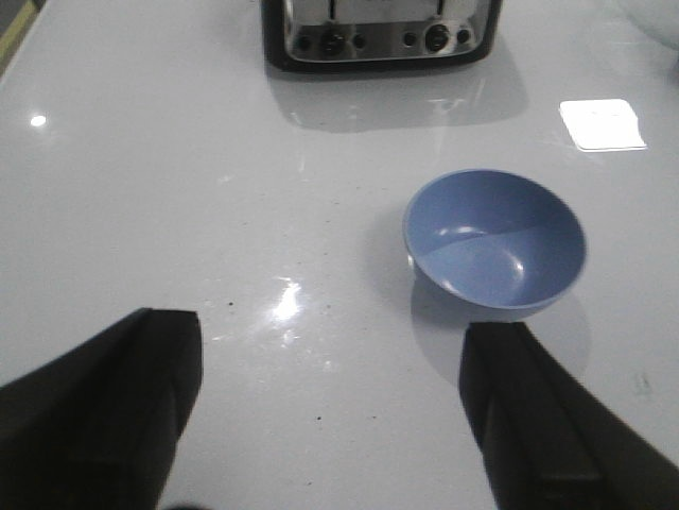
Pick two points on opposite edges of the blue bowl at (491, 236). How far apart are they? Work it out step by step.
Real size ≈ 13.1 cm
Edges: (405, 214), (582, 265)
Apparent size = √((582 - 405)² + (265 - 214)²) = 184 px
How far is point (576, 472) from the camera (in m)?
0.070
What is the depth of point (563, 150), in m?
0.524
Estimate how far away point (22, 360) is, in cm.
38.5
